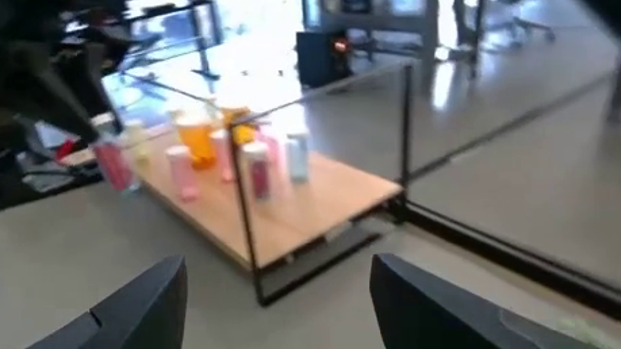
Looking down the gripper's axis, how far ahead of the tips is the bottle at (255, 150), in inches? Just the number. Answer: 14.0
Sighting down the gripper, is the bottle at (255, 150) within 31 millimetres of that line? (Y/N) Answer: N
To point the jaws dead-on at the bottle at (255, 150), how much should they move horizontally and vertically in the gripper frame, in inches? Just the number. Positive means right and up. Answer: [-0.2, -2.2]
